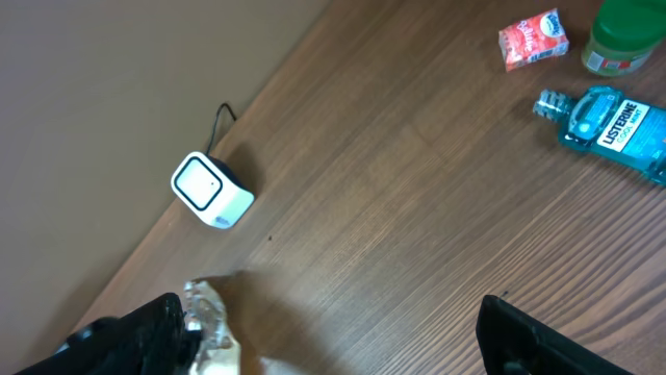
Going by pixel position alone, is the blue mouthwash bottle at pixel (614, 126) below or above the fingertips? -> above
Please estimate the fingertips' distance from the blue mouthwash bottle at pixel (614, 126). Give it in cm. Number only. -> 43.8
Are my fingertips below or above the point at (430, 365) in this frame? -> above
